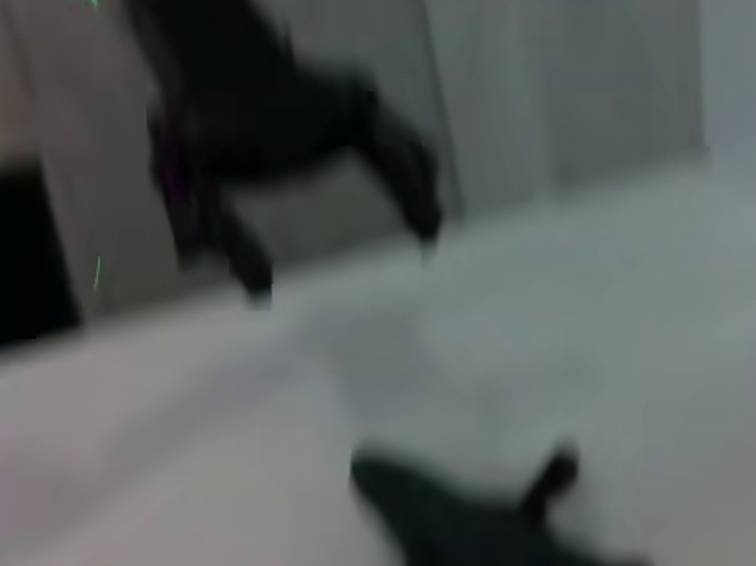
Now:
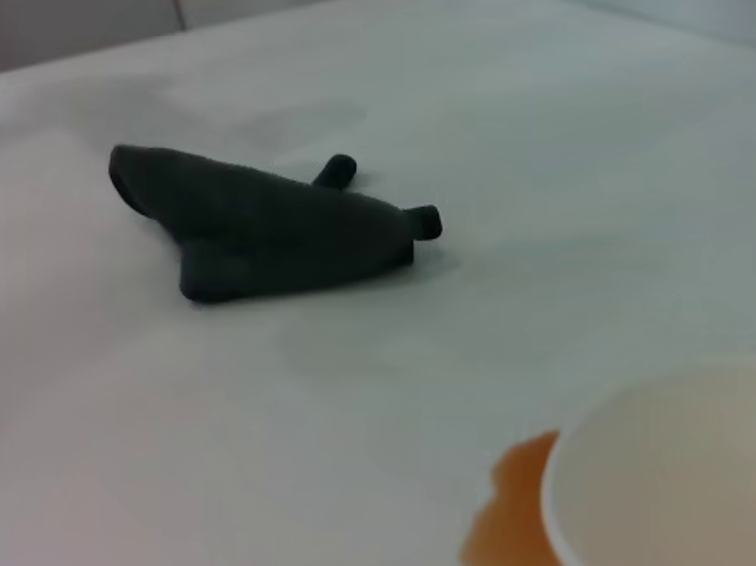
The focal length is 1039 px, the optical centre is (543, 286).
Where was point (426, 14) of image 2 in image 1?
[665, 225]
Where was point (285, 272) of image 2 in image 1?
out of view
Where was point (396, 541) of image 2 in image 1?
out of view
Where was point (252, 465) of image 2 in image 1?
out of view
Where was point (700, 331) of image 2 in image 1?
out of view
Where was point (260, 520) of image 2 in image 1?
out of view
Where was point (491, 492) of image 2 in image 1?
out of view
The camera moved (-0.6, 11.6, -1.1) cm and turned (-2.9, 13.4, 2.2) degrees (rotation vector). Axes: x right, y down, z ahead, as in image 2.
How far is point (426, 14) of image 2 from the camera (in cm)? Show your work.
Match in image 1: (665, 225)
Lens distortion: small
Corrected for the turn = (665, 225) rotated by (2.9, -13.4, -2.2) degrees = (417, 172)
Disparity in y = 172 − 14 = 158 px
Pixels from centre = 172 − 286 = -114 px
Depth = (focal length × move down − pixels from centre × move ahead) / disparity = (1039 × 11.6 − (-114) × (-1.1)) / 158 = (12052.4 − 125.4) / 158 = 11927 / 158 = 75.5 cm
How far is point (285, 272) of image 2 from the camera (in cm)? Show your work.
Match in image 1: out of view, so can't triangulate
Depth ≈ 39.6 cm
